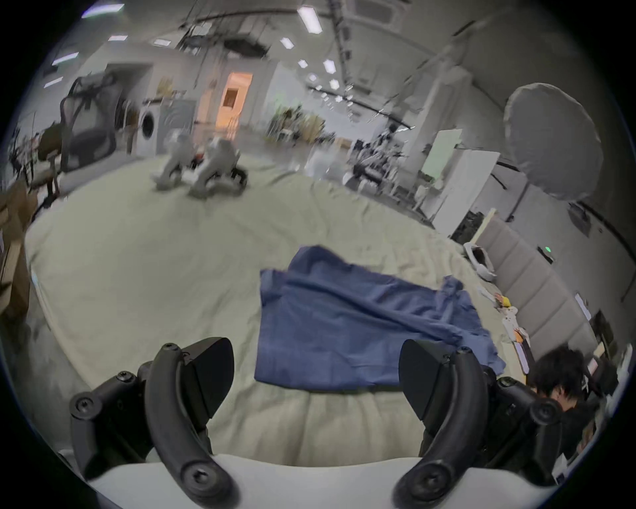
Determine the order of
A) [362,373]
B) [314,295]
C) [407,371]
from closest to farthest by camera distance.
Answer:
[407,371]
[362,373]
[314,295]

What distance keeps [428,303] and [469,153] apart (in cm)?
379.4

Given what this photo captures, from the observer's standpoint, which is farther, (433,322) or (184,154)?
(184,154)

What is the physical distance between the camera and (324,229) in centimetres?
52.8

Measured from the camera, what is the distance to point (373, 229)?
0.666 m

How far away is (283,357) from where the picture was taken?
0.705ft

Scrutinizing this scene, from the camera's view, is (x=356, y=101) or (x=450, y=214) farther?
(x=356, y=101)

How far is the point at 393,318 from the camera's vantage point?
1.082 feet

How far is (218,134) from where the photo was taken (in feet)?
13.226

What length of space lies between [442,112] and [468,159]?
3.179 meters

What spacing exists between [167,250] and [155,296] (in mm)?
105

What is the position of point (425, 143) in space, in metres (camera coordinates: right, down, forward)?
(3.269, -3.394, 4.459)

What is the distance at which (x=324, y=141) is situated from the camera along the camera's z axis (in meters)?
6.031

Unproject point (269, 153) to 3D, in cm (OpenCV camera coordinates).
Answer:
(-103.5, -216.6, 355.2)

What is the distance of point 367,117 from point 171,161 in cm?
727.0

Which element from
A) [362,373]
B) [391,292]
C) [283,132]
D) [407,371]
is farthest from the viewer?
[283,132]

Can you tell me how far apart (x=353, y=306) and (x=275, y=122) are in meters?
6.808

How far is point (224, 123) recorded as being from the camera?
5.196m

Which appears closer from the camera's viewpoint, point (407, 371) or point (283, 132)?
point (407, 371)

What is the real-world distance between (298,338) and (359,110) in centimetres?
760.2

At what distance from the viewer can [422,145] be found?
4498 mm

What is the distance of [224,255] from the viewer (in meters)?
0.325

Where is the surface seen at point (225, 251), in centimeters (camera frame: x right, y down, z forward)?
(-17.6, -0.8, 33.3)
